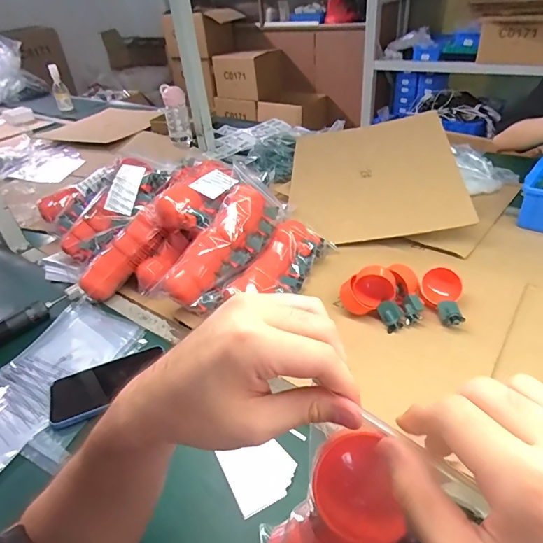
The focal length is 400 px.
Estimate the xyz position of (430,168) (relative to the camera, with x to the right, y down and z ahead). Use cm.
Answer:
(36.2, -23.5, 90.6)

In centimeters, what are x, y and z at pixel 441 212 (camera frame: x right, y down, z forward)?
(34.0, -11.8, 79.4)

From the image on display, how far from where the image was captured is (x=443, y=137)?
93.7 centimetres

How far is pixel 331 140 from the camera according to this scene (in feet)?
3.679

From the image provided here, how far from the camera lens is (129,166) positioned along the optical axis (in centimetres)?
76.1

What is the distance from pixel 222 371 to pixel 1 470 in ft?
1.450

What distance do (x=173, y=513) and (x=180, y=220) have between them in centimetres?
42.1

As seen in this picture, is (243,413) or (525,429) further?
(243,413)

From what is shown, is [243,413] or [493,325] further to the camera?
[493,325]

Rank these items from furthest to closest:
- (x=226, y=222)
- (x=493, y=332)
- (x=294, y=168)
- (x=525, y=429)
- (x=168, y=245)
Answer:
(x=294, y=168) → (x=168, y=245) → (x=226, y=222) → (x=493, y=332) → (x=525, y=429)

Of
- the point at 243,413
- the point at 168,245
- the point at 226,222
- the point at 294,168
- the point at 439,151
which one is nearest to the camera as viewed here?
the point at 243,413

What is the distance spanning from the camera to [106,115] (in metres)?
1.690

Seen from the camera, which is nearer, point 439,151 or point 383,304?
point 383,304

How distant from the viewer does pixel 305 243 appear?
73.7cm

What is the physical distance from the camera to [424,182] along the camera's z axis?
0.880 meters

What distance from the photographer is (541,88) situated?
43.07 inches

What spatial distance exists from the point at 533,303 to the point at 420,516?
568 millimetres

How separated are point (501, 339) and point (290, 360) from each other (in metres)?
0.485

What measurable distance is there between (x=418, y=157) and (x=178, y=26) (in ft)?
2.385

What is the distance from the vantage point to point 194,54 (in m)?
1.143

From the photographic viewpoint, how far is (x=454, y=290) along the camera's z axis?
620 millimetres

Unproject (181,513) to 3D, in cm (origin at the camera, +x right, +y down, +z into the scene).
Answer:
(-9.2, 24.7, 40.7)

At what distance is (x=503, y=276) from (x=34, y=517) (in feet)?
2.343
